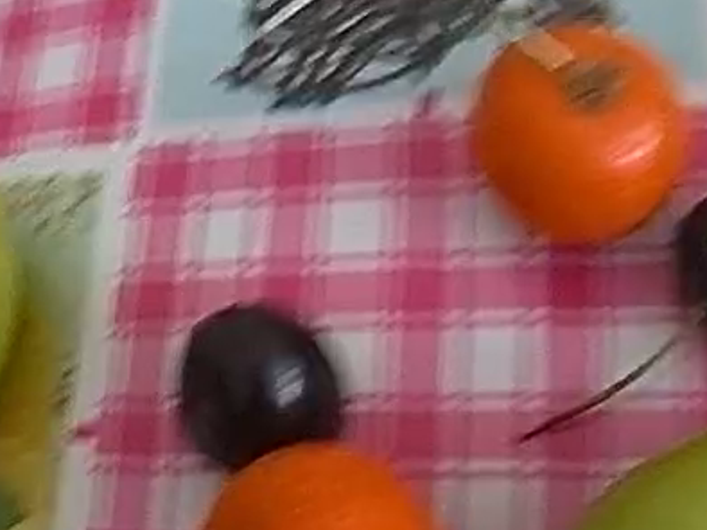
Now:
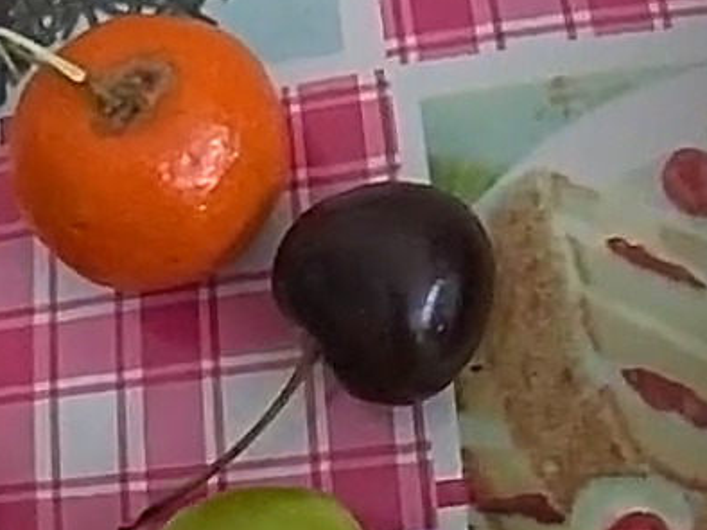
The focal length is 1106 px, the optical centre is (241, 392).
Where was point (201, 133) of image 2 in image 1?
[642, 125]
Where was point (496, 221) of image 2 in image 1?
out of view
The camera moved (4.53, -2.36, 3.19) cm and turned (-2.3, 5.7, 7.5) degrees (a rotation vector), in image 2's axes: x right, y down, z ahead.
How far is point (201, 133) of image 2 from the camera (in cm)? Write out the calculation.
Match in image 1: (642, 125)
Lens distortion: too large to triangulate
Depth ≈ 13.2 cm
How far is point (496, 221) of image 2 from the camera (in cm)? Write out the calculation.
Match in image 1: out of view, so can't triangulate
Depth ≈ 14.8 cm
